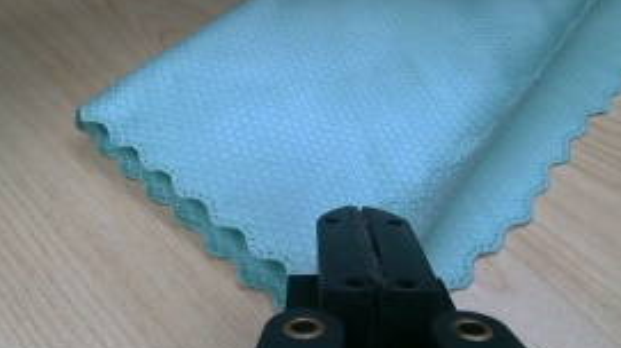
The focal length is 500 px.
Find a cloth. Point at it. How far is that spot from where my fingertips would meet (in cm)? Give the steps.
Where the fingertips would meet: at (357, 262), depth ≈ 11.2 cm
Cloth: at (395, 88), depth ≈ 16.8 cm
Ahead = object depth − fingertip depth = 16.8 − 11.2 = 5.6 cm
Right of the fingertips ≈ 1.7 cm
Down from the fingertips ≈ -5.6 cm
Total distance = √(ahead² + right² + down²) = √(5.6² + 1.7² + (-5.6)²) = 8.1 cm
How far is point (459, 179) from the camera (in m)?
0.141
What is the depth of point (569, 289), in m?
0.124
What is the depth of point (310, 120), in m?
0.159
